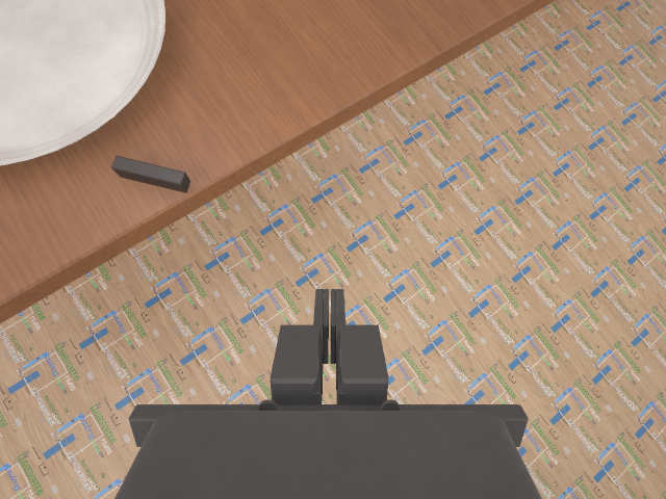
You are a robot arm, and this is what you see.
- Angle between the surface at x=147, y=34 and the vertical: 62 degrees
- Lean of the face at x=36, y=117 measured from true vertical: 90 degrees
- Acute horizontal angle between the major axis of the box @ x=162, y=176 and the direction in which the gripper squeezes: 12 degrees
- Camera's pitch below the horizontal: 74 degrees
